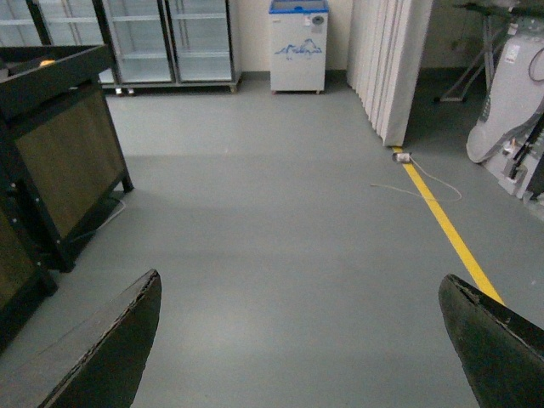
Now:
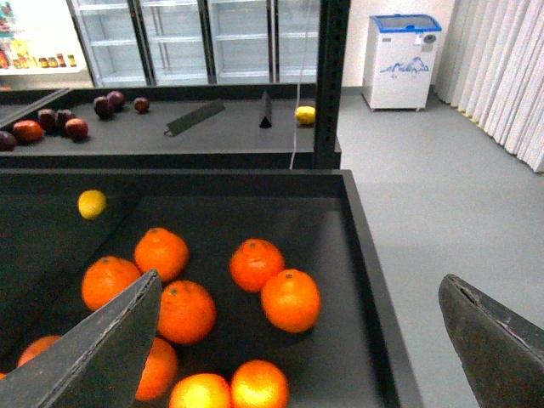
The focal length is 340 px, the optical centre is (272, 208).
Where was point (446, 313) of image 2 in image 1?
on the gripper
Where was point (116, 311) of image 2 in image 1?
on the gripper
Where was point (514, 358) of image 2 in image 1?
on the gripper
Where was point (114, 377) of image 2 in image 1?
on the gripper
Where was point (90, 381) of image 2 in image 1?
on the gripper
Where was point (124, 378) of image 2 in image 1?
on the gripper
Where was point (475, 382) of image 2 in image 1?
on the gripper
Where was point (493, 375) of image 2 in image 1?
on the gripper
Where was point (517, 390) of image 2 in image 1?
on the gripper
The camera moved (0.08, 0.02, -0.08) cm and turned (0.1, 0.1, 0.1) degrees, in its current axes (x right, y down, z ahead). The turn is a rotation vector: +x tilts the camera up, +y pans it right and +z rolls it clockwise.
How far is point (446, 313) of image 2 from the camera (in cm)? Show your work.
Same point in image 1: it moves with the camera, so can't triangulate
Depth by eye ≈ 9.6 cm
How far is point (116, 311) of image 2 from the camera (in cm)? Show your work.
Same point in image 1: it moves with the camera, so can't triangulate
Depth by eye ≈ 7.8 cm
